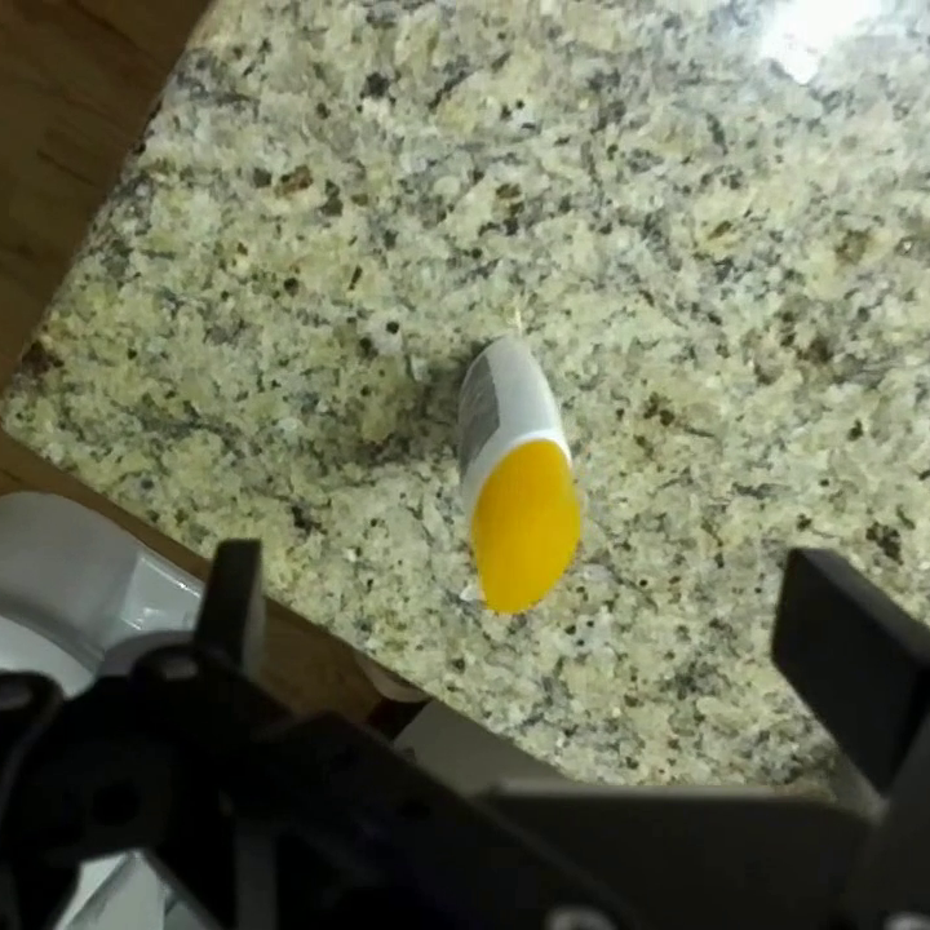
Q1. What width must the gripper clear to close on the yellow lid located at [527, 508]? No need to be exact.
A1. 3 cm

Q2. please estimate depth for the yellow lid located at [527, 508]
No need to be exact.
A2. 23 cm

